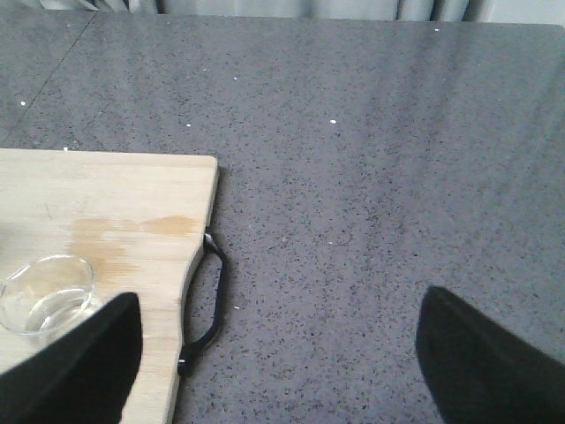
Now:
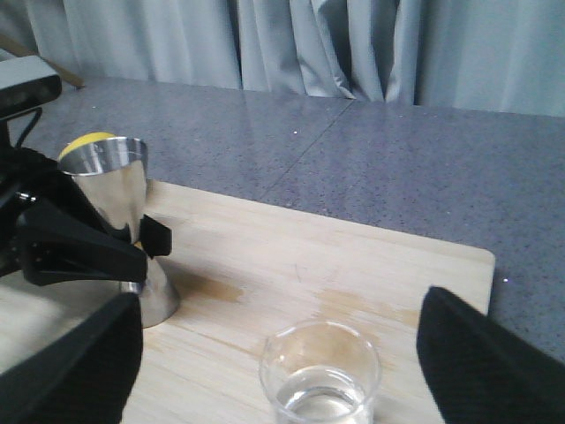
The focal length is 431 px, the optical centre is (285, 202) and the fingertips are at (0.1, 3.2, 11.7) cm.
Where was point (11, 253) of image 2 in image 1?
out of view
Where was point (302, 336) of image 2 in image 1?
[39, 271]
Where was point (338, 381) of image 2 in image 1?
[82, 294]
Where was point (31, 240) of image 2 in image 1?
out of view
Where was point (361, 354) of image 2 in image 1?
[87, 271]
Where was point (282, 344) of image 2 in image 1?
[19, 283]
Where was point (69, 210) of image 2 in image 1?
out of view
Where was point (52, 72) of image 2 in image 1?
out of view
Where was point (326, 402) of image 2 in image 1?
[72, 311]
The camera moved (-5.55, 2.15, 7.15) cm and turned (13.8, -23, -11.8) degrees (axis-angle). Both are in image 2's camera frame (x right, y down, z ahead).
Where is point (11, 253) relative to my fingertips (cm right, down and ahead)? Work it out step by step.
In image 1: out of view, so can't triangulate
Estimated depth ≈ 24.9 cm
Right of the camera ≈ -15.6 cm
Down from the camera ≈ 2.9 cm
Offset = (right, down, depth) − fingertips = (-15.6, 2.9, 24.9) − (0.1, 3.2, 11.7) = (-15.7, -0.3, 13.2) cm
If I closed now, would that point be between the fingertips? no
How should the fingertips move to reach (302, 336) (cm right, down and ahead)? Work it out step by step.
In image 1: (39, 271)
Lens distortion: small
Corrected for the turn = (39, 271) rotated by (-13.8, 23, 11.8) degrees = (209, 335)
Shift in x = 209 − 302 = -93 px
Pixels from centre = 209 − 285 = -76 px
Depth = (focal length × move right − pixels from centre × move ahead) ÷ shift = (431 × (-5.55) − (-76) × 7.15) ÷ (-93) = (-2392.05 − (-543.4)) ÷ (-93) = -1848.65 ÷ (-93) = 19.9 cm
Right of the camera = (x − centre x) × depth ÷ focal length = (302 − 285) × 19.9 ÷ 431 = 0.8 cm
Down from the camera = (y − centre y) × depth ÷ focal length = (336 − 202) × 19.9 ÷ 431 = 6.2 cm
Offset = (right, down, depth) − fingertips = (0.8, 6.2, 19.9) − (0.1, 3.2, 11.7) = (0.7, 3.0, 8.2) cm
If I closed now, would that point be between the fingertips? no
